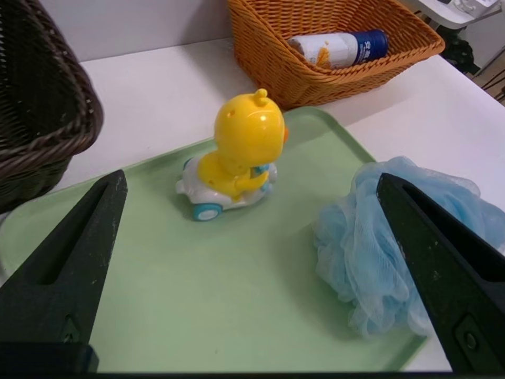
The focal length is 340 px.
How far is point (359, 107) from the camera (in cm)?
48.2
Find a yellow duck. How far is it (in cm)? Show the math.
Position in the image: (251, 132)
Endpoints: (214, 127), (276, 159)
Size in pixels = √((276 − 214)² + (159 − 127)²) = 70 px
True size ≈ 5.1 cm
Depth = focal length × true size ÷ size in pixels = 340 × 5.1 ÷ 70 = 24.8 cm
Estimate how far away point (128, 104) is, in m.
0.372
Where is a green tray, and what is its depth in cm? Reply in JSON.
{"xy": [218, 303], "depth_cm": 27.2}
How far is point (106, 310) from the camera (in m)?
0.248
